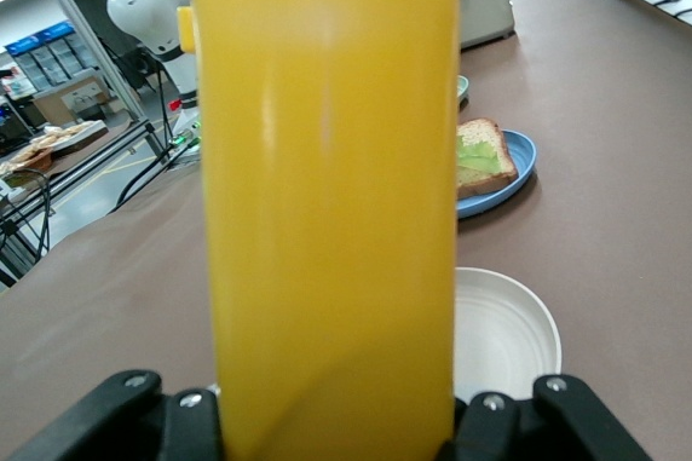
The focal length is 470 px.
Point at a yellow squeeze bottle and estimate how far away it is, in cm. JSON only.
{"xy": [321, 21], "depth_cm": 7.1}
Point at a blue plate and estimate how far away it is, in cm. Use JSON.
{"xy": [523, 149], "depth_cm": 59.1}
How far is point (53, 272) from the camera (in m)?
0.824
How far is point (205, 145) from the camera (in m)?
0.083
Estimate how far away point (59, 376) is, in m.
0.541
